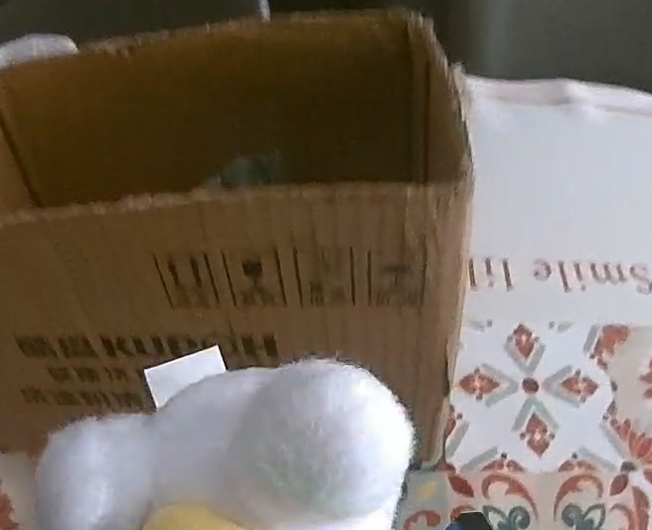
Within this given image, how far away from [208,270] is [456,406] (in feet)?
0.531

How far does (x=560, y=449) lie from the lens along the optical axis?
0.883 feet

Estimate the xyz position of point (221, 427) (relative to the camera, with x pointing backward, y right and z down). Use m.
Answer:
(-0.087, -0.015, 0.024)

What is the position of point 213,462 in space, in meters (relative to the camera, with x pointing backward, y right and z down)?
(-0.084, -0.016, 0.028)

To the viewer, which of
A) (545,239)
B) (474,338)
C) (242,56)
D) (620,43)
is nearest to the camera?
(242,56)

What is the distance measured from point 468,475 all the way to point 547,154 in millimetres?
280

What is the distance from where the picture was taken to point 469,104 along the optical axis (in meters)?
0.508

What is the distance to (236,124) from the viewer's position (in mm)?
309

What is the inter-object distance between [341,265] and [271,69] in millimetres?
148

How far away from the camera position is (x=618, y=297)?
338 millimetres

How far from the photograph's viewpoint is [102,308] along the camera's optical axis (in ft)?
0.650

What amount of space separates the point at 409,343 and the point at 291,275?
0.159 ft

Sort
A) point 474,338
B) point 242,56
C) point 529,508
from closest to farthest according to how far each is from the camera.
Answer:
point 529,508 < point 242,56 < point 474,338

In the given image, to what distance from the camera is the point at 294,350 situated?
0.209 m

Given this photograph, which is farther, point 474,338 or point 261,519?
point 474,338

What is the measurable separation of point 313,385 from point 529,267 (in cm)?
30.7

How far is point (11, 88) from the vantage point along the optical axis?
29.3 centimetres

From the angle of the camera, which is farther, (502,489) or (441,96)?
(502,489)

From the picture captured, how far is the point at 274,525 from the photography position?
7.8cm

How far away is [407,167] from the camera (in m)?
0.321

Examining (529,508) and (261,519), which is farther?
(529,508)

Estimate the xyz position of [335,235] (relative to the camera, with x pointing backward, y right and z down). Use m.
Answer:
(-0.173, 0.003, -0.008)

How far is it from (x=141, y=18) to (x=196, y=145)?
0.318 metres
